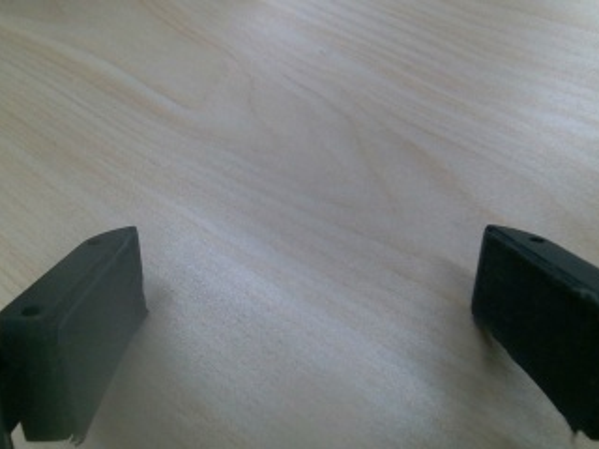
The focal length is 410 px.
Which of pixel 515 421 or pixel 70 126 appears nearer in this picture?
pixel 515 421

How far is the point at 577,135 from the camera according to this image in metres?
0.13

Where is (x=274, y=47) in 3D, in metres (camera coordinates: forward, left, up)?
(0.146, 0.009, 0.064)

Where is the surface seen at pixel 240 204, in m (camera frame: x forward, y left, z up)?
(0.114, 0.017, 0.006)

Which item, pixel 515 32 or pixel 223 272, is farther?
pixel 515 32

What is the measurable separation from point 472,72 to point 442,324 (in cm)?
9.2

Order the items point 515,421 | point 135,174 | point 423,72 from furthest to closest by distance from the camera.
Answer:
point 423,72 > point 135,174 > point 515,421

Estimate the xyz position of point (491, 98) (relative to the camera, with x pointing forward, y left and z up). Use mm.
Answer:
(139, -63, 42)

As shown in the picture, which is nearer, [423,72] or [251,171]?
[251,171]

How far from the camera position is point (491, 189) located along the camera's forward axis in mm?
122

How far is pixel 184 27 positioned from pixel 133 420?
13.3cm

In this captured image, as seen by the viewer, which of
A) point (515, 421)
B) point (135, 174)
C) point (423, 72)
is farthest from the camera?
point (423, 72)

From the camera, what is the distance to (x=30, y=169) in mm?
116

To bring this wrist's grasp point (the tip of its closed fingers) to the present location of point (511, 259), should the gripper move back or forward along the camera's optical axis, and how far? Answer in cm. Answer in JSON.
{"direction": "back", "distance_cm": 3.5}

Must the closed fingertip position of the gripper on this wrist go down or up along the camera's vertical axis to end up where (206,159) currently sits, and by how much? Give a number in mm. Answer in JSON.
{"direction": "up", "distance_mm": 26}

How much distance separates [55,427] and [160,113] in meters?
0.10

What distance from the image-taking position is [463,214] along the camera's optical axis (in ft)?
0.38

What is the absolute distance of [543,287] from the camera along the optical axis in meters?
0.07

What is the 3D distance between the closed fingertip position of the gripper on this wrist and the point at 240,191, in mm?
24

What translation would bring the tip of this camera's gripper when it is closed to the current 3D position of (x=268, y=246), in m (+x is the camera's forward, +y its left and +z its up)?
(-0.004, 0.010, 0.001)

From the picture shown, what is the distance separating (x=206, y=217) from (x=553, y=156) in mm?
106

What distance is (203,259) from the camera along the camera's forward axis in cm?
10.6

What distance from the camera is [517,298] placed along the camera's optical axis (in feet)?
0.25

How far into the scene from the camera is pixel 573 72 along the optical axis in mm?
147

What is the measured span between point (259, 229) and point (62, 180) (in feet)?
0.20

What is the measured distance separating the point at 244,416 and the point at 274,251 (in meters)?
0.04

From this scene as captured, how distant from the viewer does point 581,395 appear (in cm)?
6.4
